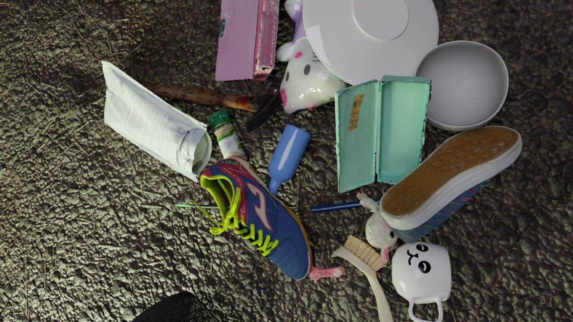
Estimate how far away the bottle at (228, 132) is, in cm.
75.3
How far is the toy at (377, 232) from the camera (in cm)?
62.8
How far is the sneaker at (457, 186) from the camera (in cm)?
60.1
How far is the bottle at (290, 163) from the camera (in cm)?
71.0
